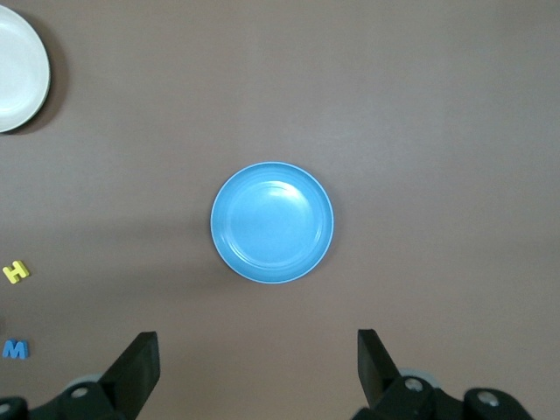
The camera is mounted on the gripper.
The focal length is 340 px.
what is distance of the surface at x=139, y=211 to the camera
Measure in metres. The camera is 0.567 m from the surface at x=139, y=211.
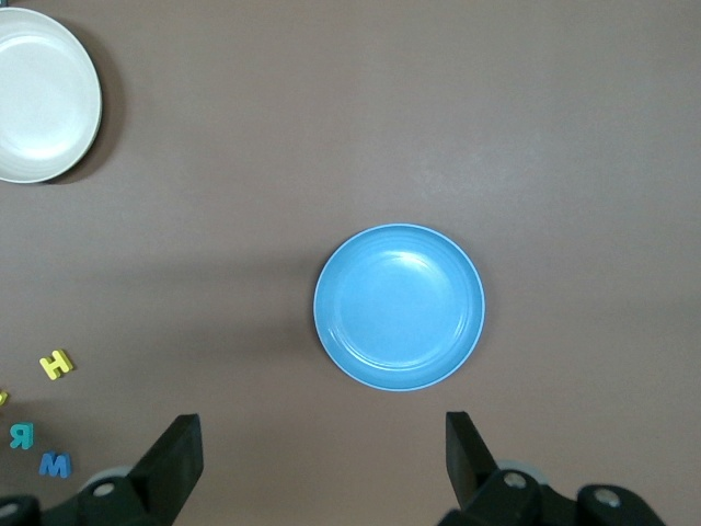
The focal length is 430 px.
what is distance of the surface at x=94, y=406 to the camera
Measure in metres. The camera is 0.553 m from the surface at x=94, y=406.
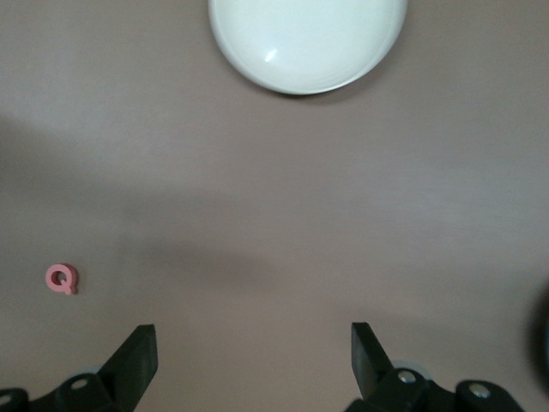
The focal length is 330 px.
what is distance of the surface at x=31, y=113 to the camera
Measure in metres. The camera is 0.388 m from the surface at x=31, y=113.
